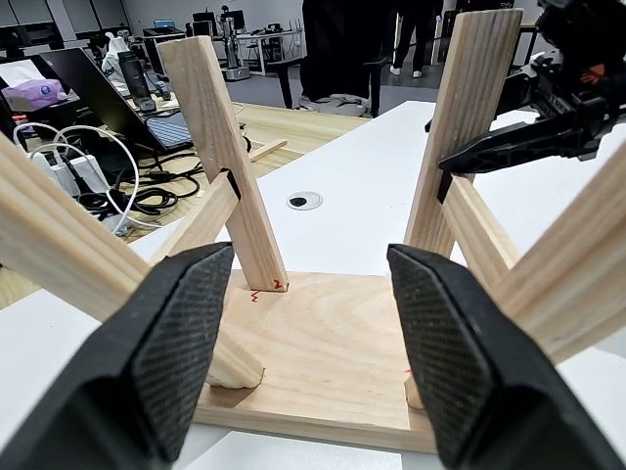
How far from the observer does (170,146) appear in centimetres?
69.0

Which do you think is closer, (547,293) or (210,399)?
(547,293)

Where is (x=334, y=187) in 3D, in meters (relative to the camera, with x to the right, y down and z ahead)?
(0.036, -0.097, 0.499)

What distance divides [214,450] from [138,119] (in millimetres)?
682

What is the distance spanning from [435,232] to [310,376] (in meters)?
0.14

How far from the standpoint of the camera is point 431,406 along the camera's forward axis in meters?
0.07

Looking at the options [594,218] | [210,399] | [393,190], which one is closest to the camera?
[594,218]

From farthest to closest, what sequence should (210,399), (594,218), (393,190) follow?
(393,190)
(210,399)
(594,218)

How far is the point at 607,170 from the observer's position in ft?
0.24

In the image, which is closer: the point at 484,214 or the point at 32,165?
the point at 32,165

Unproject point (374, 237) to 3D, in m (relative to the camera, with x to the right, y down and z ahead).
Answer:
(0.080, -0.009, 0.386)

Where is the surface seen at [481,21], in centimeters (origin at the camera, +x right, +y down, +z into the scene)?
(8.9, -11.8, 15.5)

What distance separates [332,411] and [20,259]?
17.9 centimetres

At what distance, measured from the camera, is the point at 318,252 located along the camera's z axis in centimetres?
36.6

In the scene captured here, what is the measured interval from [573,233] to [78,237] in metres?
0.14

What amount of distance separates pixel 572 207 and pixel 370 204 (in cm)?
37.5

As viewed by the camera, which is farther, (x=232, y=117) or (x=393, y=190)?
(x=393, y=190)

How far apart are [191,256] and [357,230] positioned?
0.33 m

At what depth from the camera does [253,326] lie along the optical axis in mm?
251

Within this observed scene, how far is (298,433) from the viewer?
20.1cm

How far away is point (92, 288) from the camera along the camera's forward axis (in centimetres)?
9.4

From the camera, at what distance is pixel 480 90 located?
0.578ft

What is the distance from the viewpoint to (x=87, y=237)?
3.65 inches
